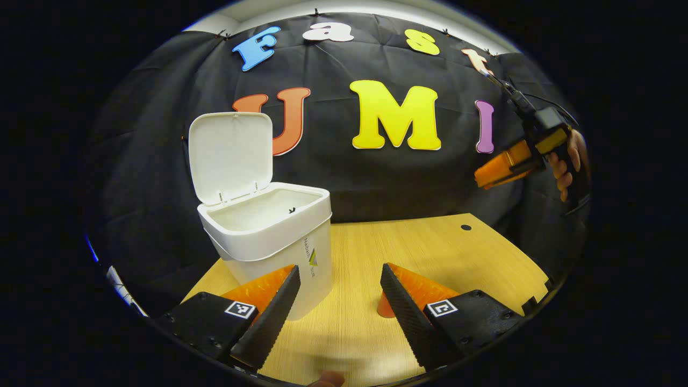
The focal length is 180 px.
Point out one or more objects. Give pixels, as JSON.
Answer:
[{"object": "pale strip", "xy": [344, 6]}]

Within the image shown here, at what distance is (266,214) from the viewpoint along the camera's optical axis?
363mm

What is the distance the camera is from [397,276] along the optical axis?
115 mm

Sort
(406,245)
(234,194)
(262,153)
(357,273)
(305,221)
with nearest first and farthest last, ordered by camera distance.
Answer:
(305,221)
(234,194)
(262,153)
(357,273)
(406,245)

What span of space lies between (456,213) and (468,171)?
240mm

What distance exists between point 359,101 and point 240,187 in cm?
47.4

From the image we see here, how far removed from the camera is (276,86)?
482 millimetres

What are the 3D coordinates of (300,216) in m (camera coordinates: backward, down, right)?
(-0.222, 0.028, -0.055)

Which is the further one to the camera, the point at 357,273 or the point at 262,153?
the point at 357,273

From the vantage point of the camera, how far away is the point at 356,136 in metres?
0.531

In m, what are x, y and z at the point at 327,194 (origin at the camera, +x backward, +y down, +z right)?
(-0.288, -0.006, -0.025)

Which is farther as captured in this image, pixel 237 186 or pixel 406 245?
pixel 406 245

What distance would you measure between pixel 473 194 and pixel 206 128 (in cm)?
97.0

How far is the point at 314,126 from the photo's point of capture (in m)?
0.526

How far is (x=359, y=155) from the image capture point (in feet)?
1.819

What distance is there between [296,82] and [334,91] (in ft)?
0.511

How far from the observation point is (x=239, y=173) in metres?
0.301

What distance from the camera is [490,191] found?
2.057 ft
